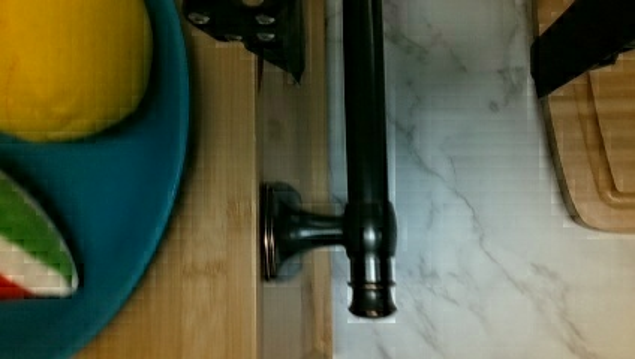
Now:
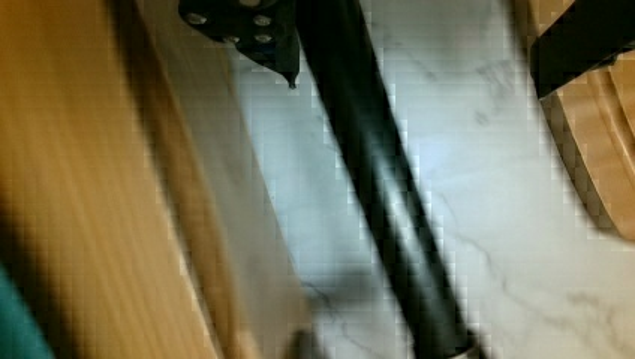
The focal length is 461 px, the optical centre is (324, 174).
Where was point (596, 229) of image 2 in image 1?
[569, 217]
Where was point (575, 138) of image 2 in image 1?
[556, 129]
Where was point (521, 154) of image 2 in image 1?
[519, 141]
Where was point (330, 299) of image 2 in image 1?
hidden
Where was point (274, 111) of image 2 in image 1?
hidden
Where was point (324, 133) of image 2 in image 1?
hidden
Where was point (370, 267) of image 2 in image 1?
hidden
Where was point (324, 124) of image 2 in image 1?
hidden
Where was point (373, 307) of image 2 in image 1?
hidden
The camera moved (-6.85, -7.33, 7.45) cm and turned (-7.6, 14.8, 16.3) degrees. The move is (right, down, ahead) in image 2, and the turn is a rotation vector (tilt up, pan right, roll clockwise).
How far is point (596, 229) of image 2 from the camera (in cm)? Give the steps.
Match in image 1: (569, 217)
Lens distortion: small
Corrected for the turn = (569, 217) rotated by (7.6, -14.8, -16.3) degrees = (428, 107)
Parallax in x = 428 - 596 = -168 px
Pixels from centre = 428 - 324 = 104 px
Depth = (focal length * move right - pixels from centre * move ahead) / parallax = (461 * (-6.85) - 104 * 7.45) / (-168) = (-3157.85 - 774.8) / (-168) = -3932.65 / (-168) = 23.4 cm
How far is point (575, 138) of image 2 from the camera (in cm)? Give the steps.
Match in image 1: (556, 129)
Lens distortion: small
Corrected for the turn = (556, 129) rotated by (7.6, -14.8, -16.3) degrees = (399, 29)
Parallax in x = 399 - 575 = -176 px
Pixels from centre = 399 - 324 = 75 px
Depth = (focal length * move right - pixels from centre * move ahead) / parallax = (461 * (-6.85) - 75 * 7.45) / (-176) = (-3157.85 - 558.75) / (-176) = -3716.6 / (-176) = 21.1 cm
